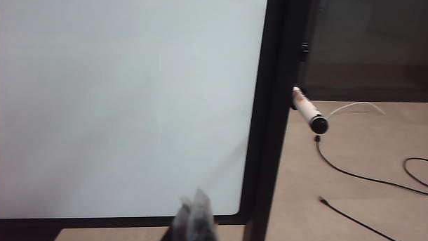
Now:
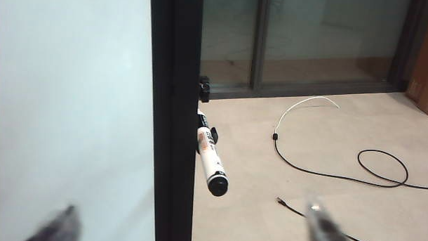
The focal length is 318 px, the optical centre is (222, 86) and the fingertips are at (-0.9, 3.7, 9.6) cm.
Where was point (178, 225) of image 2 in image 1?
[263, 174]
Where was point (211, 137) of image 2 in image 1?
[304, 94]
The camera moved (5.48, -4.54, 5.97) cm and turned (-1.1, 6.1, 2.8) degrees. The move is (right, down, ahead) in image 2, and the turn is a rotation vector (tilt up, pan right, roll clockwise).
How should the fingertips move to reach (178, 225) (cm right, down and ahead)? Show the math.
Same point in image 1: (263, 174)
Lens distortion: small
Without the rotation = (263, 174) rotated by (1.1, -6.1, -2.8) degrees = (233, 165)
Shift in y = 165 - 225 = -60 px
Pixels from centre = 165 - 86 = 79 px
Depth = (focal length * move down - pixels from centre * move ahead) / shift = (318 * (-4.54) - 79 * 5.97) / (-60) = (-1443.72 - 471.63) / (-60) = -1915.35 / (-60) = 31.9 cm
Right of the camera: about -4.3 cm
Down from the camera: about 13.7 cm
From the fingertips = (right, down, depth) - fingertips = (-4.3, 13.7, 31.9) - (-0.9, 3.7, 9.6) = (-3.4, 10.0, 22.3) cm
Between the fingers? no
